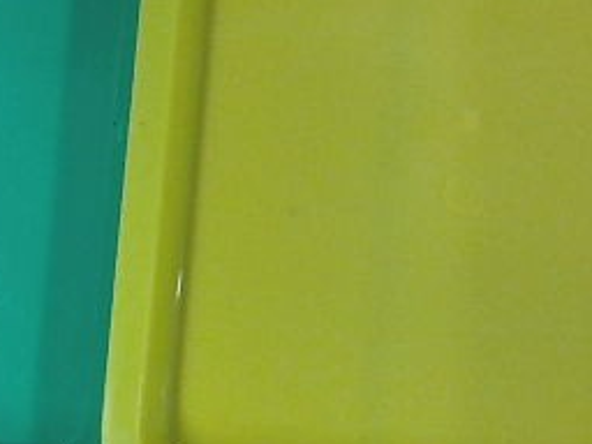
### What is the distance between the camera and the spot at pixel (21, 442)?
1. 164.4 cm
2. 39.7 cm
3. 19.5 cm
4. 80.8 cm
2

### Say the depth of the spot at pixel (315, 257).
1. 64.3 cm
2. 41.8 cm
2

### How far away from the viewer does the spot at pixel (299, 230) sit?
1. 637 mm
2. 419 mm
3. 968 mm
2

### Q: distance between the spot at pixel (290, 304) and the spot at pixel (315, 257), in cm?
2.0 cm

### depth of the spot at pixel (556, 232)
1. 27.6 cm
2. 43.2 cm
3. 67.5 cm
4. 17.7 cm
2

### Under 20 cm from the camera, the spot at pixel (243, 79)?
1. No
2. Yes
1

